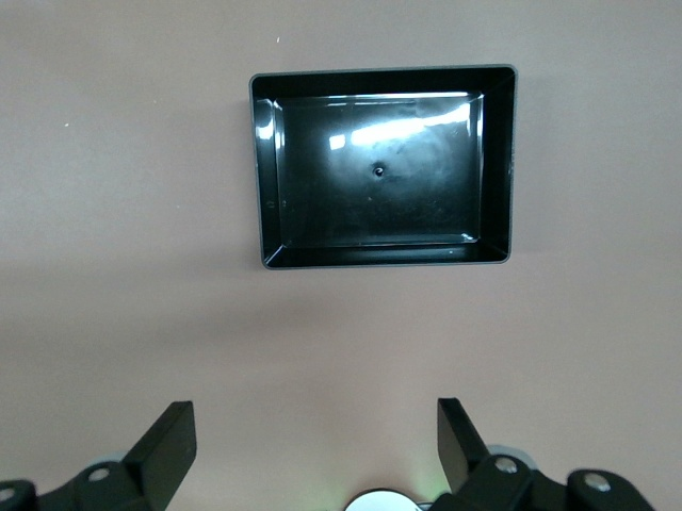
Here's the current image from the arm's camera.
Between pixel (x=227, y=458) and pixel (x=372, y=127), the lens is nearest to pixel (x=372, y=127).
The camera is separated from pixel (x=435, y=270) by 0.637 meters.
In camera coordinates, pixel (x=195, y=70) has a depth of 0.588 meters.
The camera is separated from pixel (x=48, y=438) by 0.714 meters.
The camera sees pixel (x=167, y=215) at a depth of 0.630 meters.
